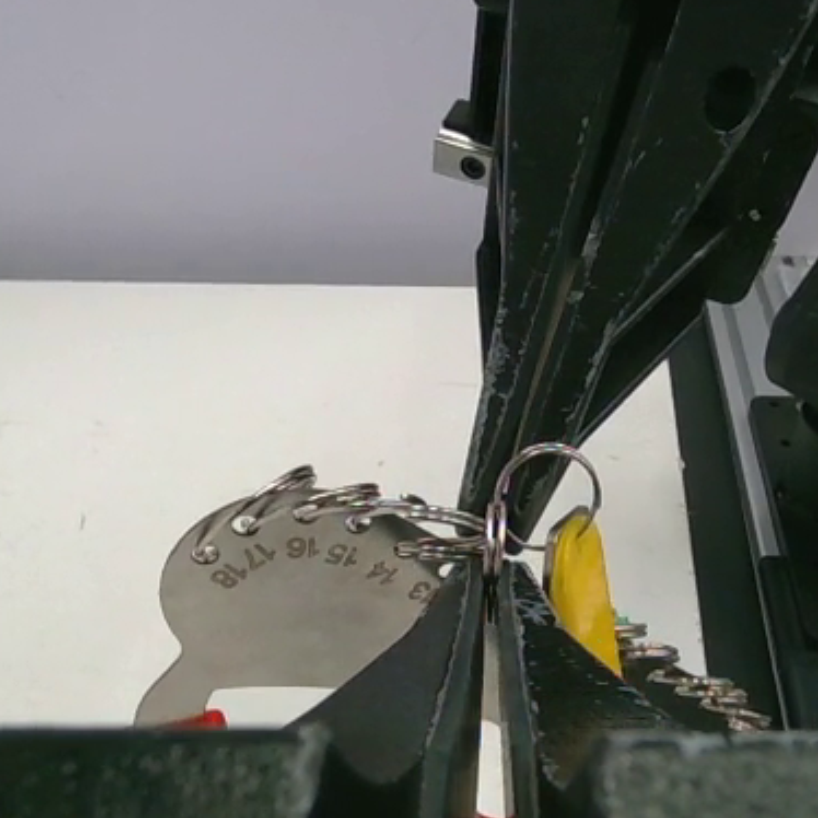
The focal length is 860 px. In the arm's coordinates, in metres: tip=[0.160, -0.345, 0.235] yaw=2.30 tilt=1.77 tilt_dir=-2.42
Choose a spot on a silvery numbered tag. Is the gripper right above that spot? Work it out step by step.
Silvery numbered tag: at (281, 593)
Going straight down, the gripper lands at: (487, 580)
Error right in the picture ≈ -0.033 m
Error up in the picture ≈ -0.009 m
Picture right, in the arm's axes = (cos(yaw), sin(yaw)) = (cos(2.30), sin(2.30)) = (-0.666, 0.746)
Picture up, in the arm's axes = (-sin(yaw), cos(yaw)) = (-0.746, -0.666)
Move = error right * picture right + error up * picture up = -0.033 * (-0.666, 0.746) + (-0.009) * (-0.746, -0.666) = (0.029, -0.019) m
Target = tip + move = (0.160, -0.345) + (0.029, -0.019) = (0.189, -0.364) m
Length of the move = sqrt(0.029^2 + (-0.019)^2) = 0.035 m
Lined up (within 0.02 m)? 0.035 >= 0.02, so no
